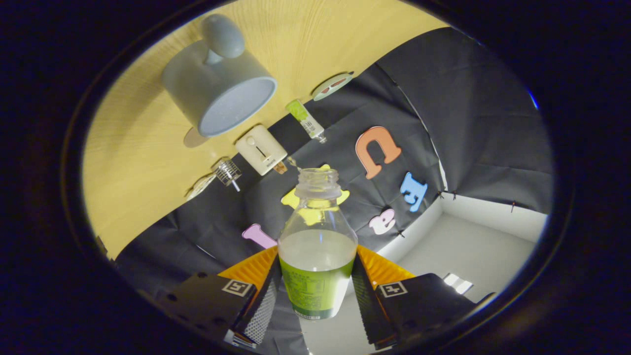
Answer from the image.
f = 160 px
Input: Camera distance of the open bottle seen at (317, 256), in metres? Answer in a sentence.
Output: The estimated depth of the open bottle seen at (317, 256) from the camera is 0.101 metres.
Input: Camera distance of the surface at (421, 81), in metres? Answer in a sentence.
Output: The estimated depth of the surface at (421, 81) from the camera is 0.568 metres.
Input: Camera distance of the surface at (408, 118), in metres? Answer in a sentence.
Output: The estimated depth of the surface at (408, 118) from the camera is 0.837 metres.
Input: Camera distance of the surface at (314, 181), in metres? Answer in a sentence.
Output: The estimated depth of the surface at (314, 181) from the camera is 0.110 metres.
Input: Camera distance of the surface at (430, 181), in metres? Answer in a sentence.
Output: The estimated depth of the surface at (430, 181) from the camera is 1.119 metres.
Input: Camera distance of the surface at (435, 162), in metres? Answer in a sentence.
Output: The estimated depth of the surface at (435, 162) from the camera is 1.039 metres.
